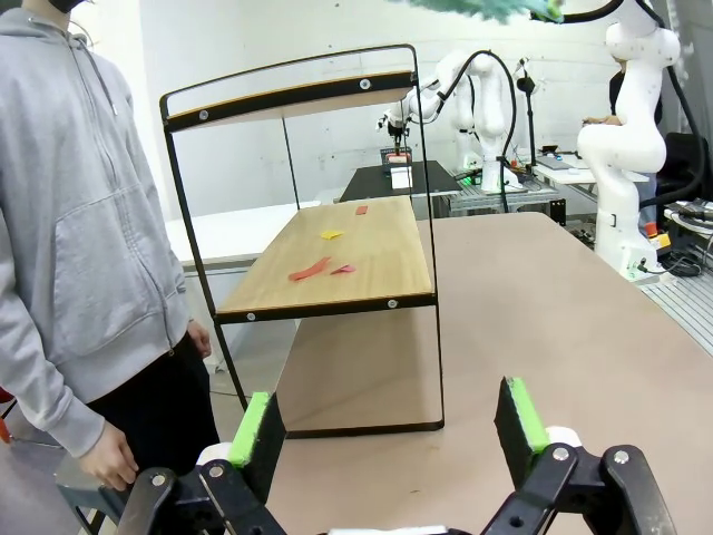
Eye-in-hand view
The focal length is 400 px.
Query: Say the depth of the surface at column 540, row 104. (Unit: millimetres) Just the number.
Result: 3249
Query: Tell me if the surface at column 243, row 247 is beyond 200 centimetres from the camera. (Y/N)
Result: N
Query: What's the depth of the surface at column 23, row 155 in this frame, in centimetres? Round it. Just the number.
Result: 33
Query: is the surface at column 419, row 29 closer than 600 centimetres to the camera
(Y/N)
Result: Y
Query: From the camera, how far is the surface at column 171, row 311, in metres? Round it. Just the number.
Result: 0.60
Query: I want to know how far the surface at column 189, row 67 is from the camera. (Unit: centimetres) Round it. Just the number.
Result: 206
